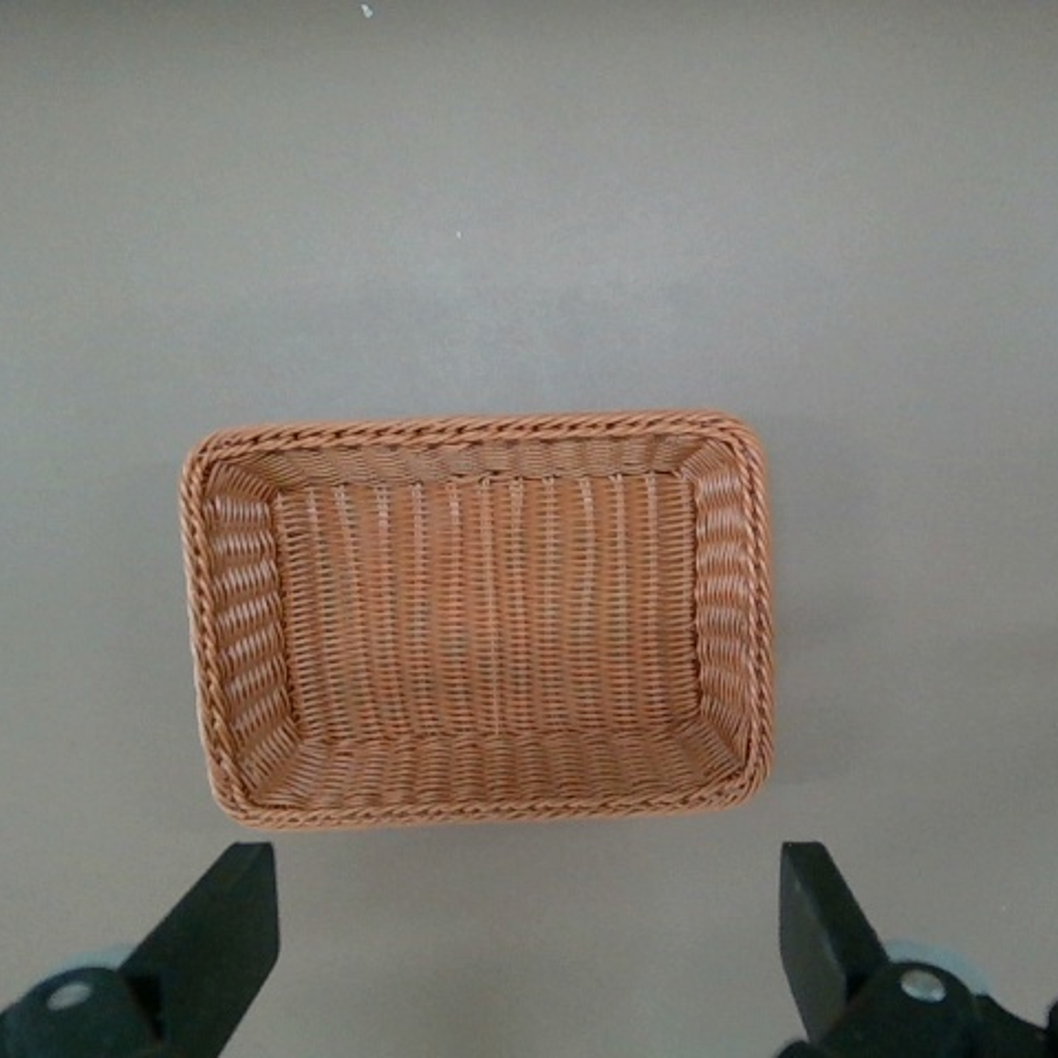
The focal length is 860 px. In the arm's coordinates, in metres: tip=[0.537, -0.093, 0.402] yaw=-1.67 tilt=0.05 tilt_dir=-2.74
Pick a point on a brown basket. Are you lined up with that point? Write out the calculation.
Brown basket: pixel (461, 618)
Spot straight below the gripper: (554, 554)
Error right in the picture ≈ -0.062 m
Error up in the picture ≈ -0.041 m
Picture right, in the arm's axes = (cos(yaw), sin(yaw)) = (cos(-1.67), sin(-1.67)) = (-0.099, -0.995)
Picture up, in the arm's axes = (-sin(yaw), cos(yaw)) = (0.995, -0.099)
Move = error right · picture right + error up · picture up = -0.062 · (-0.099, -0.995) + (-0.041) · (0.995, -0.099) = (-0.035, 0.066) m
Goal = tip + move = (0.537, -0.093) + (-0.035, 0.066) = (0.502, -0.027) m
Distance to move = √((-0.035)² + 0.066²) = 0.075 m
Lined up (within 0.02 m)? 0.075 ≥ 0.02, so no
